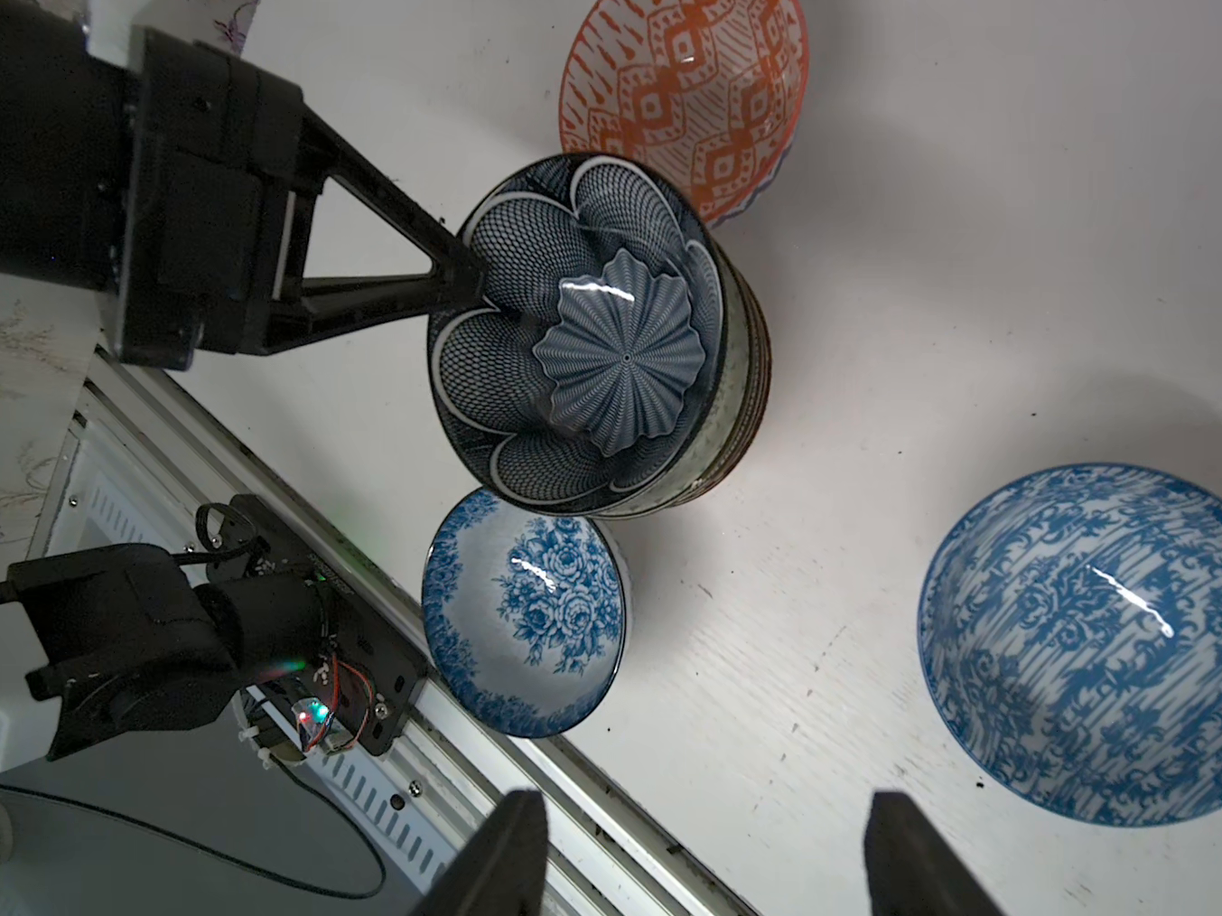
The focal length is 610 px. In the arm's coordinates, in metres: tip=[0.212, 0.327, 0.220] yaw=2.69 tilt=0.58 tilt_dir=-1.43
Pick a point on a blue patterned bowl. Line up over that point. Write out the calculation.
Blue patterned bowl: at (1113, 619)
Spot straight below the gripper: (845, 596)
Error right in the image ≈ 0.107 m
Error up in the image ≈ 0.000 m
Image right, in the arm's axes = (cos(yaw), sin(yaw)) = (cos(2.69), sin(2.69)) = (-0.900, 0.436)
Image up, in the arm's axes = (-sin(yaw), cos(yaw)) = (-0.436, -0.900)
Move = error right · image right + error up · image up = 0.107 · (-0.900, 0.436) + 0.000 · (-0.436, -0.900) = (-0.096, 0.047) m
New position = tip + move = (0.212, 0.327) + (-0.096, 0.047) = (0.116, 0.374) m
Distance to move = √((-0.096)² + 0.047²) = 0.107 m
Lined up before the move (within 0.02 m)? 0.107 ≥ 0.02, so no
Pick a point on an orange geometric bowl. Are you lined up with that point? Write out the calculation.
Orange geometric bowl: at (685, 77)
Spot straight below the gripper: (845, 596)
Error right in the image ≈ -0.078 m
Error up in the image ≈ 0.242 m
Image right, in the arm's axes = (cos(yaw), sin(yaw)) = (cos(2.69), sin(2.69)) = (-0.900, 0.436)
Image up, in the arm's axes = (-sin(yaw), cos(yaw)) = (-0.436, -0.900)
Move = error right · image right + error up · image up = -0.078 · (-0.900, 0.436) + 0.242 · (-0.436, -0.900) = (-0.035, -0.252) m
New position = tip + move = (0.212, 0.327) + (-0.035, -0.252) = (0.177, 0.075) m
Distance to move = √((-0.035)² + (-0.252)²) = 0.254 m
Lined up (within 0.02 m)? 0.254 ≥ 0.02, so no
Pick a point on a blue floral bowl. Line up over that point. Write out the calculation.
Blue floral bowl: at (594, 381)
Spot straight below the gripper: (845, 596)
Error right in the image ≈ -0.091 m
Error up in the image ≈ 0.088 m
Image right, in the arm's axes = (cos(yaw), sin(yaw)) = (cos(2.69), sin(2.69)) = (-0.900, 0.436)
Image up, in the arm's axes = (-sin(yaw), cos(yaw)) = (-0.436, -0.900)
Move = error right · image right + error up · image up = -0.091 · (-0.900, 0.436) + 0.088 · (-0.436, -0.900) = (0.044, -0.119) m
New position = tip + move = (0.212, 0.327) + (0.044, -0.119) = (0.256, 0.208) m
Distance to move = √(0.044² + (-0.119)²) = 0.127 m
Lined up before the move (within 0.02 m)? 0.127 ≥ 0.02, so no
